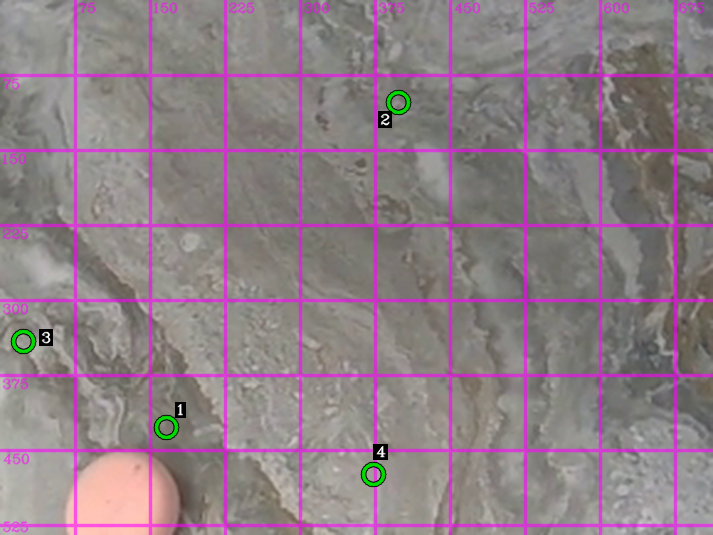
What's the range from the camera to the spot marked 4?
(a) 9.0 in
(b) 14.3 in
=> (b) 14.3 in
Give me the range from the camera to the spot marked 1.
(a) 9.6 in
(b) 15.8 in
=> (b) 15.8 in
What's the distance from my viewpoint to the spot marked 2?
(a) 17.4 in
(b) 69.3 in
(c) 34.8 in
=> (a) 17.4 in
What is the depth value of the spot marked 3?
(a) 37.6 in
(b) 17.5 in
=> (b) 17.5 in
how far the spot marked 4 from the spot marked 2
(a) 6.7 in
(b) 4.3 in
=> (a) 6.7 in
